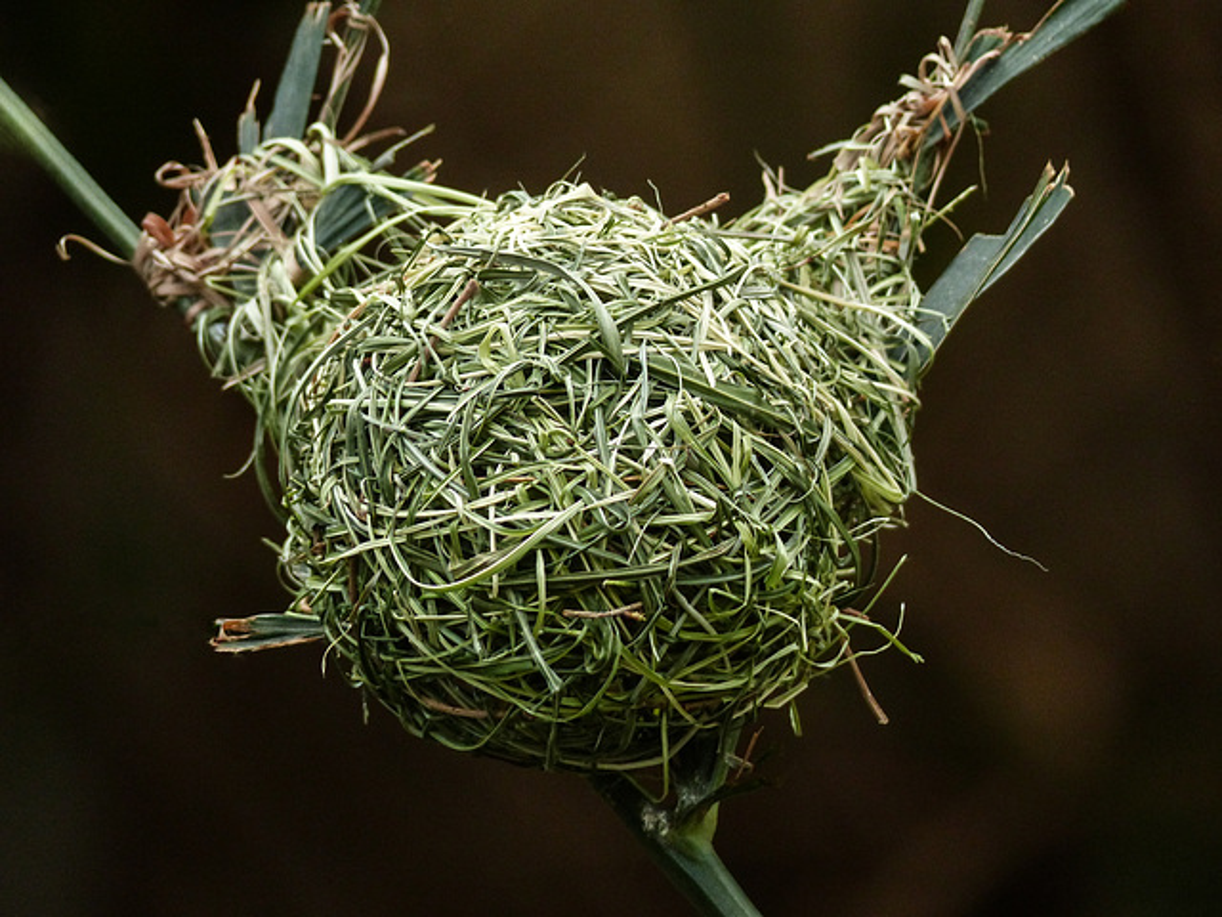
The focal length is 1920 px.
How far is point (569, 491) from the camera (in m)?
0.340
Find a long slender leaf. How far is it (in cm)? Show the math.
Location: (991, 258)
Edge pixels: (921, 331), (1068, 170)
Span in pixels = √((1068 − 921)² + (331 − 170)²) = 218 px
Actual span ≈ 4.5 cm
Distance = focal length × actual span / span in pixels = 1920 × 4.5 / 218 = 39.6 cm
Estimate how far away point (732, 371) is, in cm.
35.6
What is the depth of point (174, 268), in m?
0.448
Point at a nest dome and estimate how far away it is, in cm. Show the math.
Location: (598, 470)
Edge pixels: (300, 597), (902, 339)
Span in pixels = √((902 − 300)² + (597 − 339)²) = 655 px
Actual span ≈ 12.1 cm
Distance = focal length × actual span / span in pixels = 1920 × 12.1 / 655 = 35.5 cm
